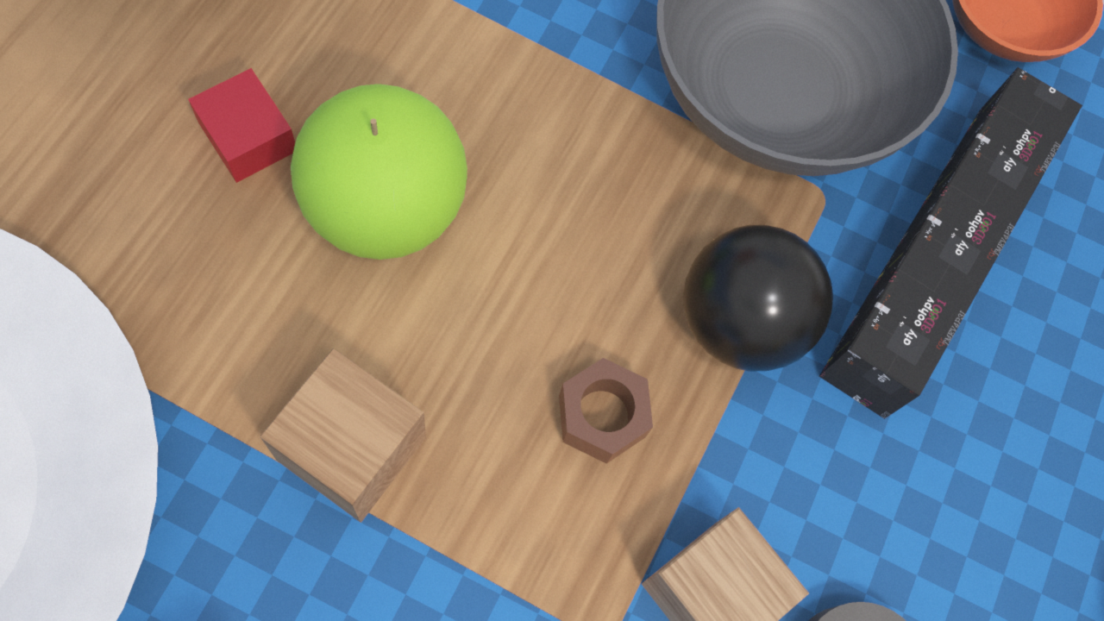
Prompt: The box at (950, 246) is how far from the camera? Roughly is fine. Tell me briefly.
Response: 0.51 m, roughly.

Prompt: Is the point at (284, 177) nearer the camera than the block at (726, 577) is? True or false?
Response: False

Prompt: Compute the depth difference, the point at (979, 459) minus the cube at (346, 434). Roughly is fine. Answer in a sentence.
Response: The point at (979, 459) sits 0.07 m further back.

